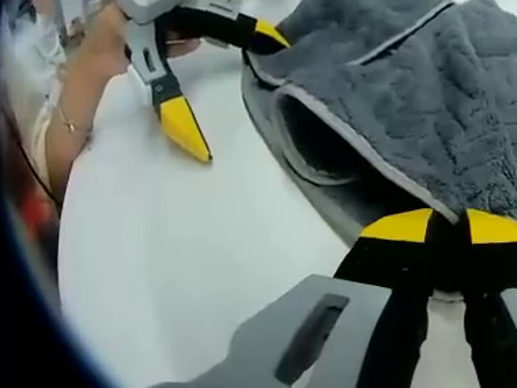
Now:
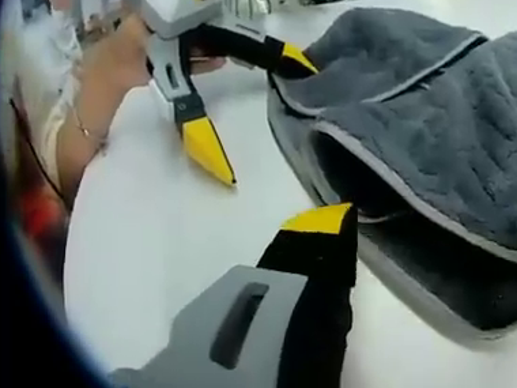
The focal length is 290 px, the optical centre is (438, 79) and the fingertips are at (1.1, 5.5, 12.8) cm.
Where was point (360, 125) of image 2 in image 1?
[328, 89]
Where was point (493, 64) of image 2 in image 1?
[460, 27]
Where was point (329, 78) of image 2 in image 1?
[301, 51]
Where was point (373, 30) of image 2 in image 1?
[344, 3]
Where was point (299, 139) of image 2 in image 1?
[269, 107]
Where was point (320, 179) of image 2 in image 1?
[288, 144]
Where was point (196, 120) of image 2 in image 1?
[172, 99]
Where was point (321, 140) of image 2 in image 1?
[288, 104]
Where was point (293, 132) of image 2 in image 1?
[264, 103]
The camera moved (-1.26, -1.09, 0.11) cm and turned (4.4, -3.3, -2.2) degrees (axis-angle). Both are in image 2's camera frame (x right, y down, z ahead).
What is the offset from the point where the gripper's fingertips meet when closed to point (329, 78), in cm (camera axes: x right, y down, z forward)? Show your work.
Same point in image 1: (301, 51)
Lens distortion: too large to triangulate
Depth by eye ≈ 26.3 cm
Right of the camera ≈ -10.4 cm
Down from the camera ≈ -0.2 cm
From the fingertips = (right, down, depth) - fingertips = (-10.4, -0.2, 26.3) - (1.1, 5.5, 12.8) = (-11.5, -5.7, 13.5) cm
Would the fingertips close on that exact spot? no
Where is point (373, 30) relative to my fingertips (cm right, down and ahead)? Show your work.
Same point in image 1: (344, 3)
Lens distortion: small
Without the rotation = (344, 3) rotated by (-4.4, 3.3, 2.2) degrees = (366, 24)
Shift in x = 366 - 373 = -7 px, too small to triangulate
Depth by eye ≈ 29.7 cm
Right of the camera ≈ -6.9 cm
Down from the camera ≈ -5.2 cm
From the fingertips = (right, down, depth) - fingertips = (-6.9, -5.2, 29.7) - (1.1, 5.5, 12.8) = (-8.0, -10.7, 16.9) cm
Would the fingertips close on that exact spot? no
